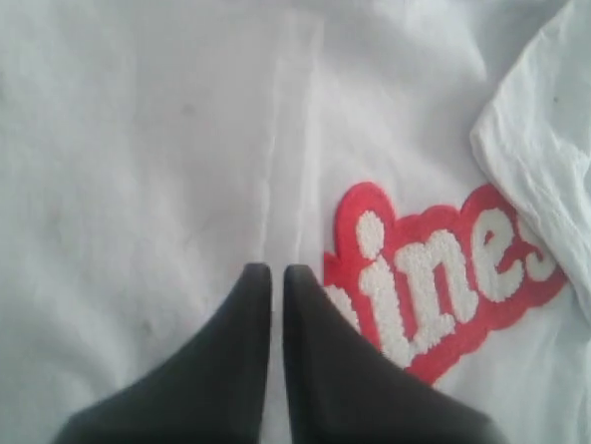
how much deeper in the frame is the point at (526, 70) than the point at (21, 360)
Tell me briefly. In this image, the point at (526, 70) is behind the point at (21, 360) by roughly 12.5 centimeters.
depth from camera for the point at (500, 119)
Tell me briefly. The point at (500, 119) has a depth from the camera of 22.9 centimeters.
How much distance separates the camera from the point at (303, 22)? Tell me briefly. From the viewpoint of this photo, the point at (303, 22) is 16.5 centimeters away.
